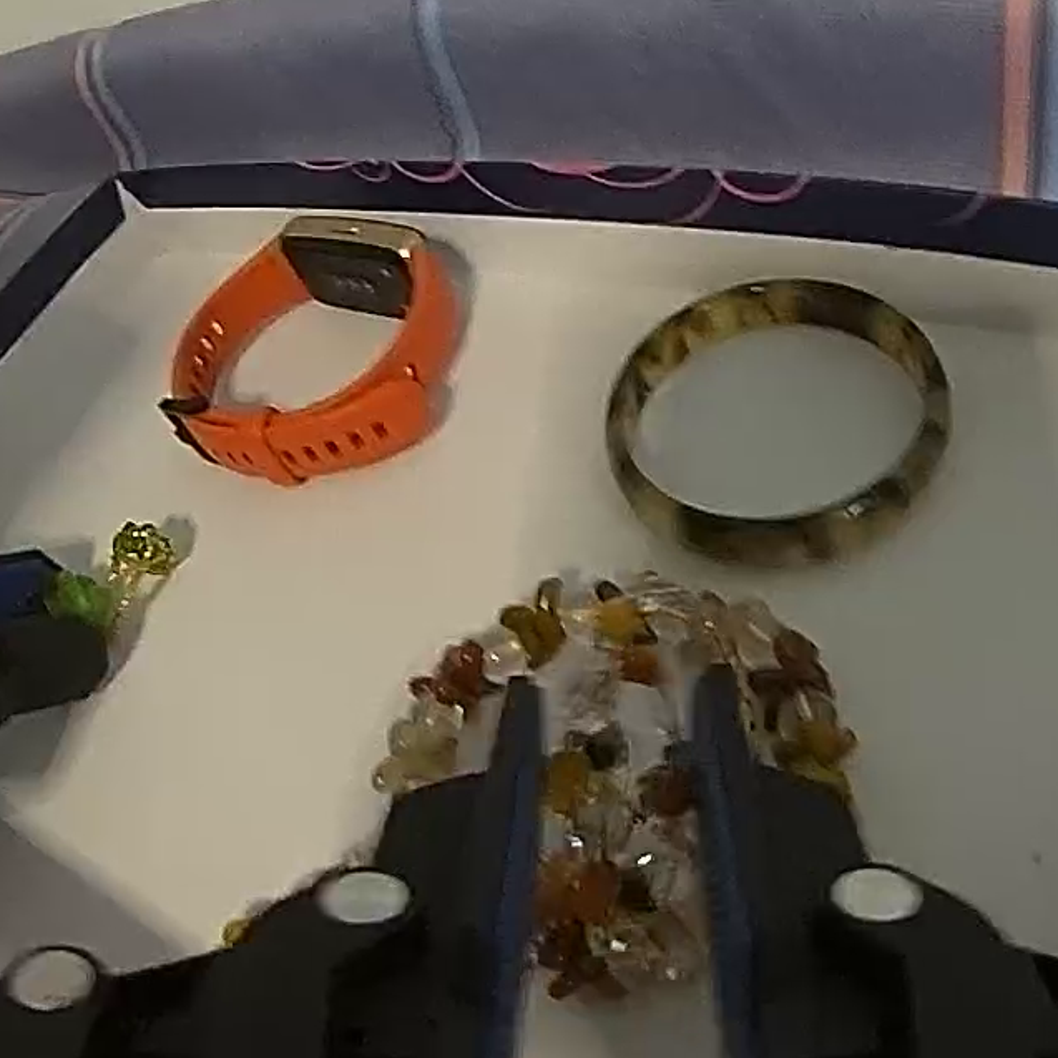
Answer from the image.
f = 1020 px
Question: Once the photo is flipped left to right, which side of the frame holds the jewelry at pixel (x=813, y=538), left or right?
(A) right (B) left
Answer: B

Question: Taking image rows numbered from the top, is the row of the orange rubber-strapped smartwatch minus the row of the jewelry negative or positive?
(A) negative (B) positive
Answer: A

Question: Which way should the camera pan to bring the jewelry to the middle of the frame: right or left?
(A) left (B) right
Answer: B

Question: If the photo is trimmed a little at a time from the top, which of the orange rubber-strapped smartwatch or the jewelry gets cut off first?
(A) the orange rubber-strapped smartwatch (B) the jewelry
Answer: A

